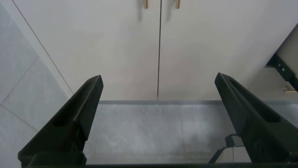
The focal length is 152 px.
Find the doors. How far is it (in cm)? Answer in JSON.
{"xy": [210, 42], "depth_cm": 48.7}
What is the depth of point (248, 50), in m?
0.514
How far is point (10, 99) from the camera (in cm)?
43.0
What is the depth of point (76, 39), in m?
0.466
